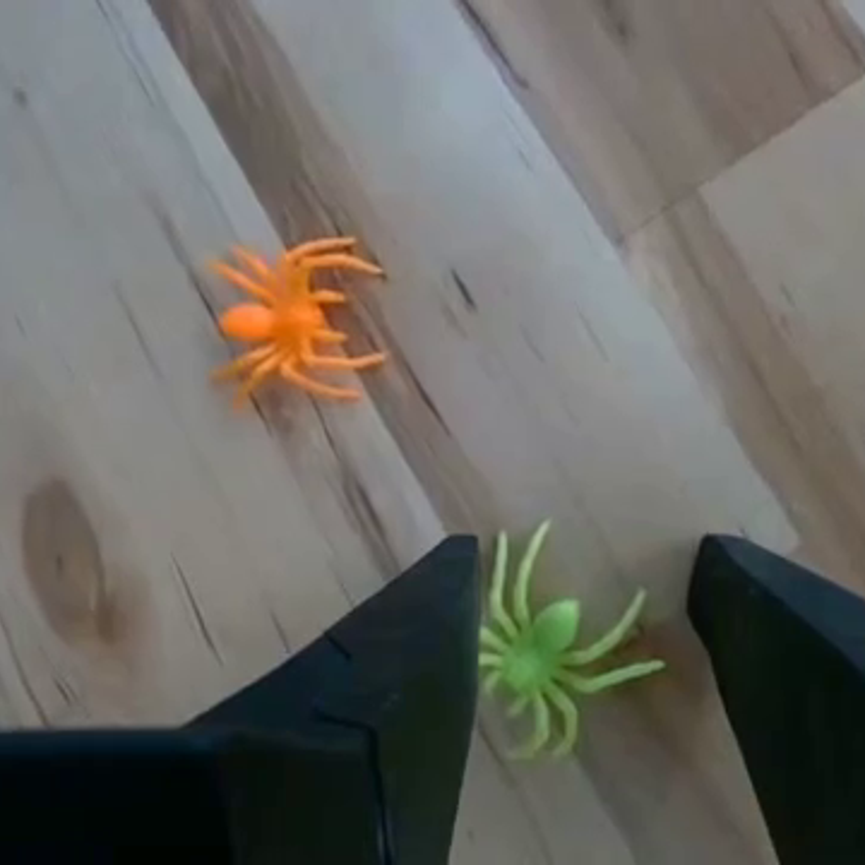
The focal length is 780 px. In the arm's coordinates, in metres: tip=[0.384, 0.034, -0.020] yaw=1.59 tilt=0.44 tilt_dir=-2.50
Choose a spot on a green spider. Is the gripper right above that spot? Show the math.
Green spider: at (553, 649)
Spot straight below the gripper: (607, 565)
Error right in the picture ≈ -0.003 m
Error up in the picture ≈ -0.008 m
Picture right, in the arm's axes = (cos(yaw), sin(yaw)) = (cos(1.59), sin(1.59)) = (-0.019, 1.000)
Picture up, in the arm's axes = (-sin(yaw), cos(yaw)) = (-1.000, -0.019)
Move = error right × picture right + error up × picture up = -0.003 × (-0.019, 1.000) + (-0.008) × (-1.000, -0.019) = (0.008, -0.003) m
New position = tip + move = (0.384, 0.034) + (0.008, -0.003) = (0.392, 0.031) m
Length of the move = √(0.008² + (-0.003)²) = 0.009 m
Lined up (within 0.02 m)? 0.009 < 0.02, so yes
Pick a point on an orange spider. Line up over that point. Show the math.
Orange spider: at (289, 318)
Spot straight below the gripper: (607, 565)
Error right in the picture ≈ -0.038 m
Error up in the picture ≈ 0.033 m
Picture right, in the arm's axes = (cos(yaw), sin(yaw)) = (cos(1.59), sin(1.59)) = (-0.019, 1.000)
Picture up, in the arm's axes = (-sin(yaw), cos(yaw)) = (-1.000, -0.019)
Move = error right × picture right + error up × picture up = -0.038 × (-0.019, 1.000) + 0.033 × (-1.000, -0.019) = (-0.032, -0.039) m
New position = tip + move = (0.384, 0.034) + (-0.032, -0.039) = (0.352, -0.005) m
Length of the move = √((-0.032)² + (-0.039)²) = 0.050 m
Lined up before the move (within 0.02 m)? 0.050 ≥ 0.02, so no
